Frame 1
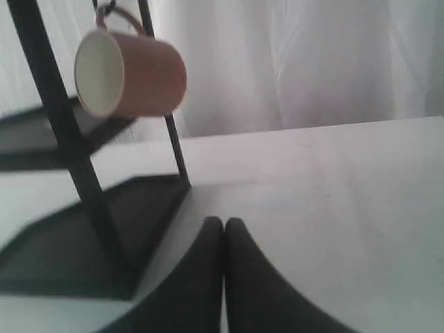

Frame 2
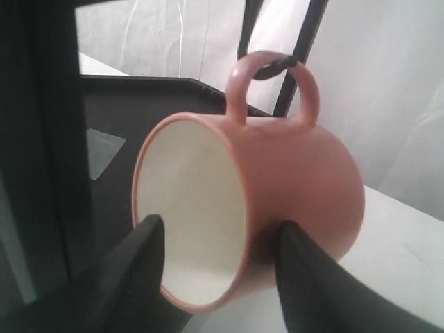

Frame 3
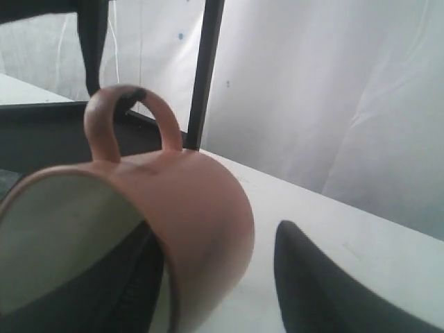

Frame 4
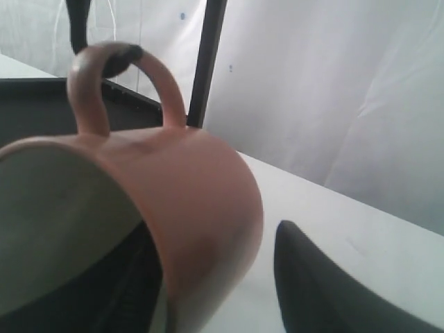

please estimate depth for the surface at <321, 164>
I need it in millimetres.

603 millimetres

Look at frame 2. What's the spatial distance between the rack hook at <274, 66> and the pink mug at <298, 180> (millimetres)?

46 millimetres

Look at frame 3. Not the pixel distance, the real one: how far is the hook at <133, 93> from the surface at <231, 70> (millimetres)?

471 millimetres

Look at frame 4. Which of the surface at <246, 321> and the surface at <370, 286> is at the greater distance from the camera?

the surface at <370, 286>

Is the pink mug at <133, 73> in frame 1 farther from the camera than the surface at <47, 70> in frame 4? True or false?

false

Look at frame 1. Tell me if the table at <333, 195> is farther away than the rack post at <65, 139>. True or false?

true

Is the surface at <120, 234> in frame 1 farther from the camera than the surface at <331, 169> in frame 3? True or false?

false

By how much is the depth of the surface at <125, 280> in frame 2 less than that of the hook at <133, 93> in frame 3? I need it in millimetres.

54 millimetres

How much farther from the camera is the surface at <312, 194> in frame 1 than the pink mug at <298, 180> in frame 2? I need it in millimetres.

358 millimetres

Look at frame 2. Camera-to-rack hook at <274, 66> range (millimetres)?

138 millimetres

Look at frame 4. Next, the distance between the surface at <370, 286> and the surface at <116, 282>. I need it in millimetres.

395 millimetres

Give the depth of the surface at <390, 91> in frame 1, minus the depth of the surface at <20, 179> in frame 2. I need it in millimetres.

659 millimetres

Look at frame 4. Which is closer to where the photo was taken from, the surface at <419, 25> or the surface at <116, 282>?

the surface at <116, 282>

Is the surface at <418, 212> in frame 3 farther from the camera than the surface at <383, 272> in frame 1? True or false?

true

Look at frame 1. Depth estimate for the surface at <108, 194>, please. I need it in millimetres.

572 millimetres

